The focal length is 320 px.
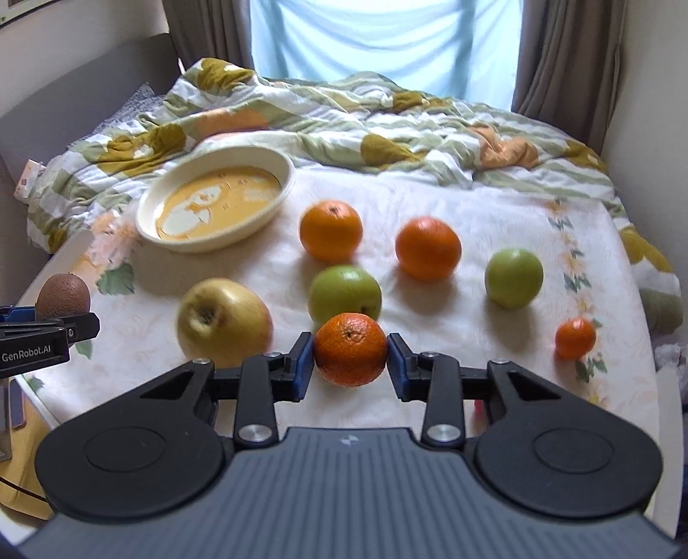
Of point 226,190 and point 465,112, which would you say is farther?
point 465,112

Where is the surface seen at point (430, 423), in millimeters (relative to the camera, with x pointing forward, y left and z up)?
(61, -18, -34)

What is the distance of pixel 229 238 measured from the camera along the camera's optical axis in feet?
0.956

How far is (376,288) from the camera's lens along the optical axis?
222 millimetres

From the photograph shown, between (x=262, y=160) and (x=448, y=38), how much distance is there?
4.174 ft

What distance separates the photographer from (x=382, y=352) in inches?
5.03

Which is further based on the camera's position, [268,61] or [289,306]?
[268,61]

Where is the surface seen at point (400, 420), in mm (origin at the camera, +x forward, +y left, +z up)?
(194, -35, -104)

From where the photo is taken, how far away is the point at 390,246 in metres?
0.306

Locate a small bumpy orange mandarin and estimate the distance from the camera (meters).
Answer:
(351,348), 0.124 meters

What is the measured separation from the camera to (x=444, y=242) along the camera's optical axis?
0.254m

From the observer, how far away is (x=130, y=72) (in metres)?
1.025

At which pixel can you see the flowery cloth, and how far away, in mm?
(473, 310), 254 mm

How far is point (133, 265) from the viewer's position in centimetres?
29.9

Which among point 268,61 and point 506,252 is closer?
point 506,252

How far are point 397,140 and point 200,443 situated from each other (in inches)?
36.13

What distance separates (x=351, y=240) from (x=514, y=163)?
0.718 m

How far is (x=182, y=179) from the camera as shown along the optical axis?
0.383 m

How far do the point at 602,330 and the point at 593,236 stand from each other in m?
0.140
